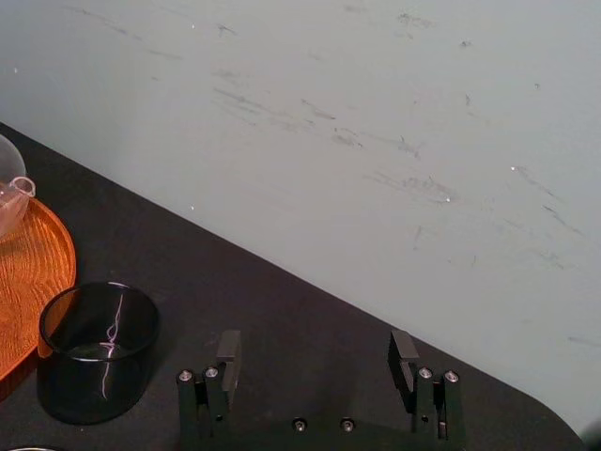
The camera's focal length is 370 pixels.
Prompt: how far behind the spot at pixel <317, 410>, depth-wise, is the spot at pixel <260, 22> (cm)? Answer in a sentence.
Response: The additional distance from the camera to the spot at pixel <260, 22>, beyond the spot at pixel <317, 410>, is 8.0 cm.

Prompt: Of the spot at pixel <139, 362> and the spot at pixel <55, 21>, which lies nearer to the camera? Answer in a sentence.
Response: Between the spot at pixel <139, 362> and the spot at pixel <55, 21>, the one more in the foreground is the spot at pixel <139, 362>.

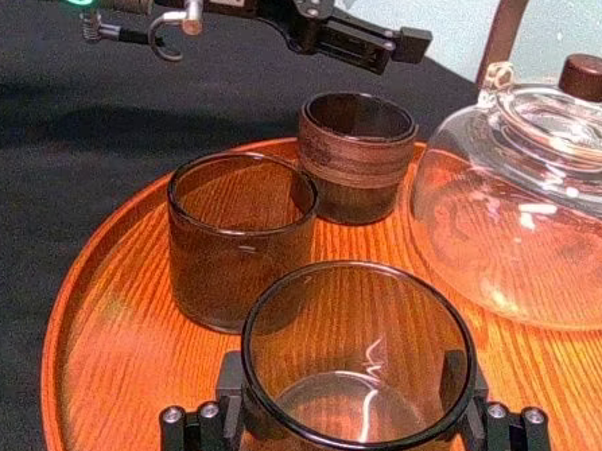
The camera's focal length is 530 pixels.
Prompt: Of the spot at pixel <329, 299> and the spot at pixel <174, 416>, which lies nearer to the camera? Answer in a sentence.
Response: Between the spot at pixel <329, 299> and the spot at pixel <174, 416>, the one more in the foreground is the spot at pixel <174, 416>.

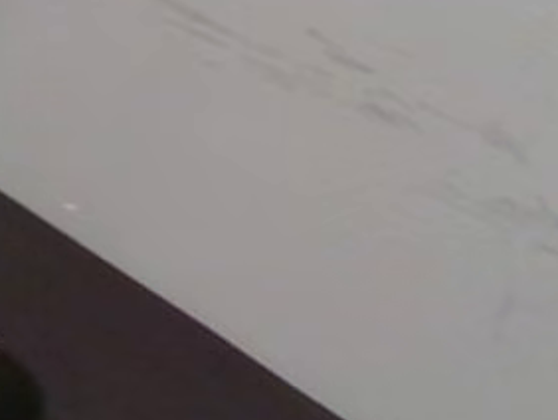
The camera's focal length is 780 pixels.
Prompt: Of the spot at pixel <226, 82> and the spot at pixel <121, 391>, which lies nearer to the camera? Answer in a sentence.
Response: Between the spot at pixel <226, 82> and the spot at pixel <121, 391>, the one more in the foreground is the spot at pixel <121, 391>.

